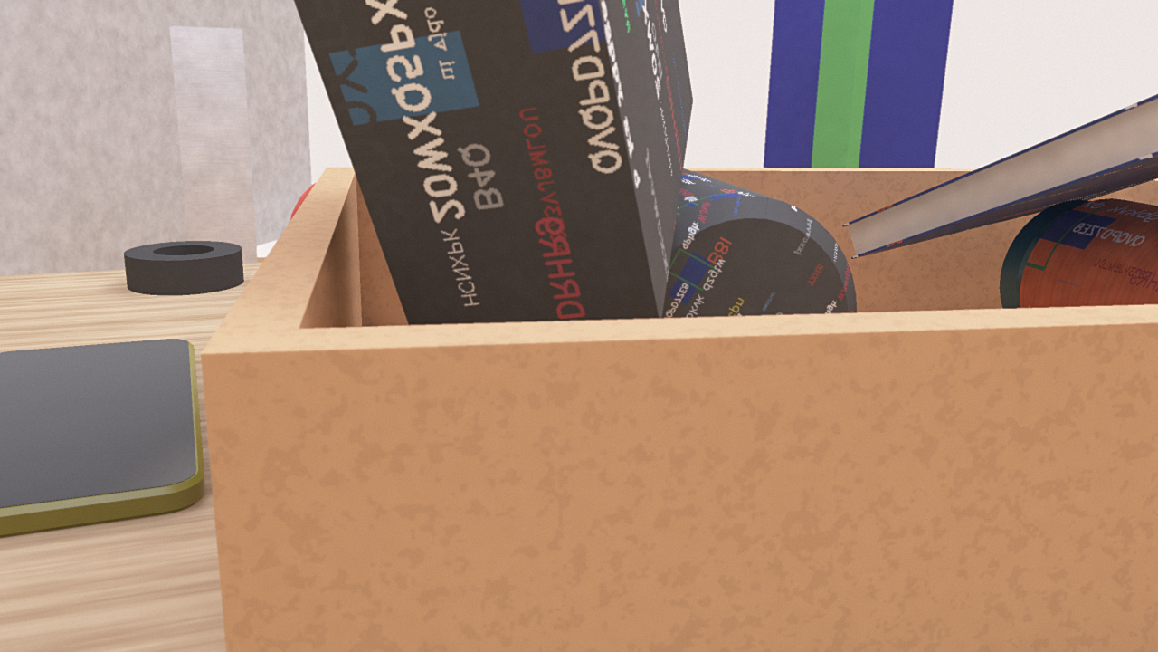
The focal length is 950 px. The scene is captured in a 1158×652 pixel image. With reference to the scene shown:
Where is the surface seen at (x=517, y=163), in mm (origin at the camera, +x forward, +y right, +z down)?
(216, -14, -37)

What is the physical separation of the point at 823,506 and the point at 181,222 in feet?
14.846

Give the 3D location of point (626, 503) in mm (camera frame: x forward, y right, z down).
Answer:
(167, 8, 31)

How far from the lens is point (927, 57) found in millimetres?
3217

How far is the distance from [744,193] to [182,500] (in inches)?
7.31

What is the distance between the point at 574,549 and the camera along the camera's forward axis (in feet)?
0.551

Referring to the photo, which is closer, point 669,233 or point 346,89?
point 346,89

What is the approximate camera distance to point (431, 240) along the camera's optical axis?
0.755 ft

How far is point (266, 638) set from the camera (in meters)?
0.161

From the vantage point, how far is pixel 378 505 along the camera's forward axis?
15.9 centimetres

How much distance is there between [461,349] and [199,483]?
0.144 m

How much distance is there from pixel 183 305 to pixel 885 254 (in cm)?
35.9

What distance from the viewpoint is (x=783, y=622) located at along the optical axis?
0.180 m

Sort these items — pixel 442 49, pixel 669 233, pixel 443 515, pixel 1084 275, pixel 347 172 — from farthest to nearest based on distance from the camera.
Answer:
pixel 347 172
pixel 1084 275
pixel 669 233
pixel 442 49
pixel 443 515

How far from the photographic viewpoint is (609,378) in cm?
16.1

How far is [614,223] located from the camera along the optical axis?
0.722ft

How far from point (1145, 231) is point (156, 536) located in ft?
1.119

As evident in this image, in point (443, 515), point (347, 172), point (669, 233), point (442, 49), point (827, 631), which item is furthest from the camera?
point (347, 172)

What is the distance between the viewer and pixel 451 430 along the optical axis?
15.8 centimetres

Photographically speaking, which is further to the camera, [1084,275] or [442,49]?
[1084,275]

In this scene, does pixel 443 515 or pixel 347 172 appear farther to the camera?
pixel 347 172

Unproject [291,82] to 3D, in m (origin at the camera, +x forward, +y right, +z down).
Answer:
(5.101, -1.550, -1.310)

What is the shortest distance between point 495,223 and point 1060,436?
129 mm
